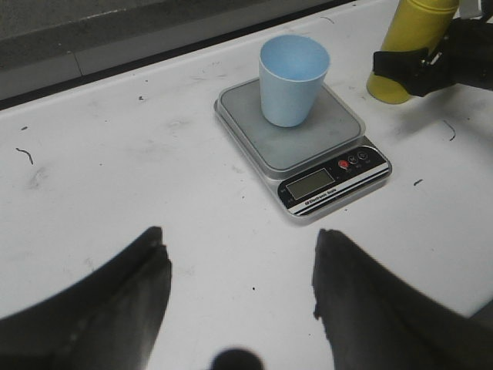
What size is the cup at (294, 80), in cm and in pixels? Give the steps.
Physical span: about 10.0 cm
Edge pixels: (294, 35), (294, 126)
Span in the image = 126 - 35 = 91 px
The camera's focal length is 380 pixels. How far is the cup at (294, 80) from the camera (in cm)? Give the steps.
Distance = focal length * physical span / span in the image = 380 * 10.0 / 91 = 41.8 cm
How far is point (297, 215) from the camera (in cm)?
39.9
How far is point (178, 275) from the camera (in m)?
0.38
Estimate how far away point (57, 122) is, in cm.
48.4
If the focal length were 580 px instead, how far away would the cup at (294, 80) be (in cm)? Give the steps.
Distance = focal length * physical span / span in the image = 580 * 10.0 / 91 = 63.7 cm
